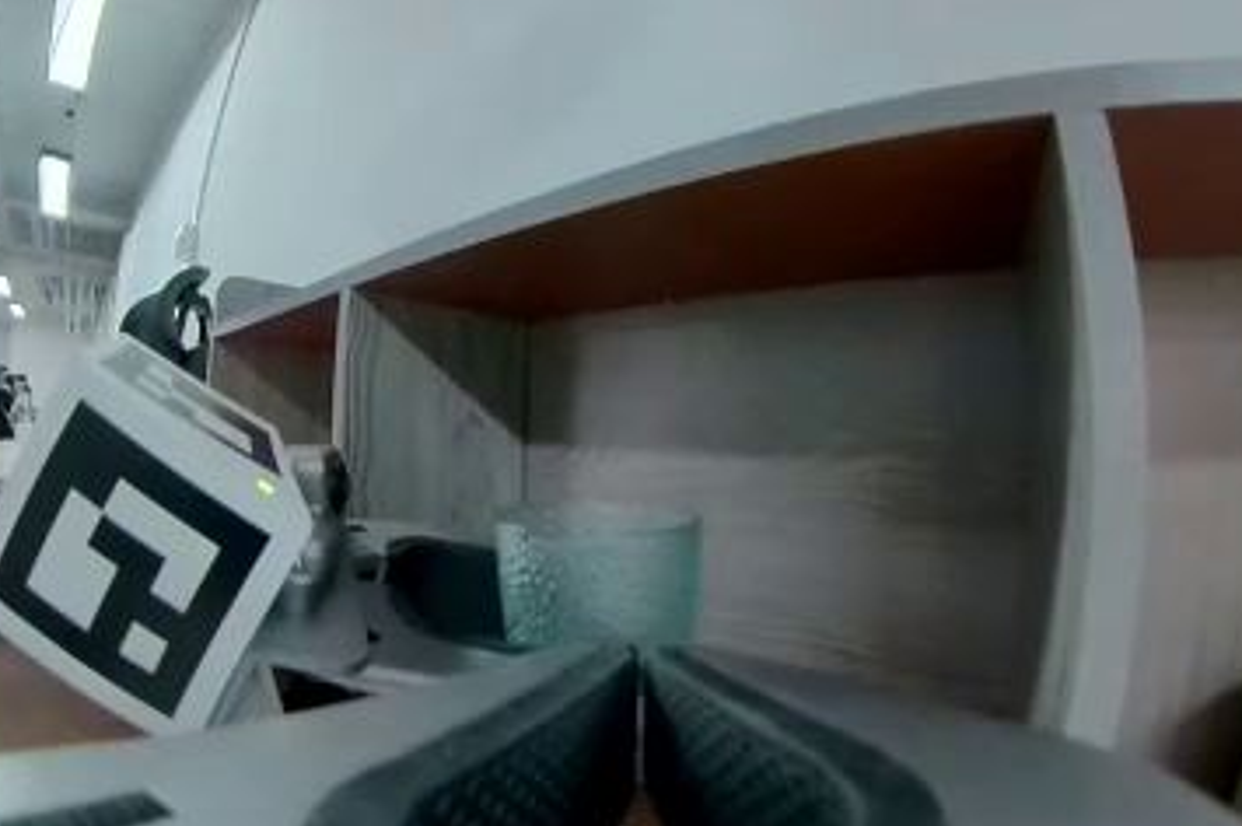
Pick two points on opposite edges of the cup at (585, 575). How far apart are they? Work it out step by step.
Physical size ≈ 6.4 cm
Edge pixels: (498, 575), (697, 575)
Apparent size = 697 - 498 = 199 px
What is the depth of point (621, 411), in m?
0.317
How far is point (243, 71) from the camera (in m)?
1.070
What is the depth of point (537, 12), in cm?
40.1
